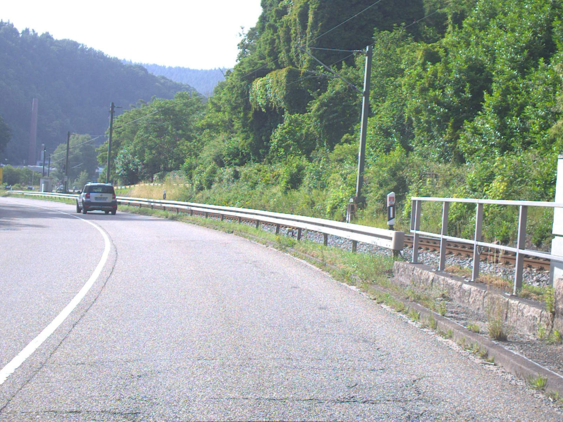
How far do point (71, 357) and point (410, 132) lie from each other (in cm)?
4476

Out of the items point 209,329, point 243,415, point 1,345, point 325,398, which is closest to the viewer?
point 243,415

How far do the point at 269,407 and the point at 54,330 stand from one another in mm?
4946

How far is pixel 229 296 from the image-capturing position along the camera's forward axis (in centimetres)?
1712

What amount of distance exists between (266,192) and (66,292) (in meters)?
54.3

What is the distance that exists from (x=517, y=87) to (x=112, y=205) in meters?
25.5

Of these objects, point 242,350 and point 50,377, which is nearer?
point 50,377

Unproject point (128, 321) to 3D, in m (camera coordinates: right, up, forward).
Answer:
(-1.79, -1.27, 14.01)

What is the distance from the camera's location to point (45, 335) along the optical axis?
12487mm

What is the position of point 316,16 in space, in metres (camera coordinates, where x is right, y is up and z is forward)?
(2.25, 12.58, 78.50)

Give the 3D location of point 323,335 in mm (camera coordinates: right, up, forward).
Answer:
(450, -1311, 12814)

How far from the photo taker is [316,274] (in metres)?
21.8

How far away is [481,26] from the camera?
170 feet

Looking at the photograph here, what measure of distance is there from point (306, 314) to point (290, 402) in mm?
6100

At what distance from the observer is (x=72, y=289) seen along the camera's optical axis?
18.1 meters

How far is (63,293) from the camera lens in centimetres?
1742

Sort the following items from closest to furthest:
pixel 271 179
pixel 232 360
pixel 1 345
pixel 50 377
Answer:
pixel 50 377 < pixel 232 360 < pixel 1 345 < pixel 271 179

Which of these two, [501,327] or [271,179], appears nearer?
[501,327]

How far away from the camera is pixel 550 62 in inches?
1683

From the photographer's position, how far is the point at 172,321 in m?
14.2

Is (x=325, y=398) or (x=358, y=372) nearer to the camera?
(x=325, y=398)

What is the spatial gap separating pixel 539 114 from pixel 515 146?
1502mm

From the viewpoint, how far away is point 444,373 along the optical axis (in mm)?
10347
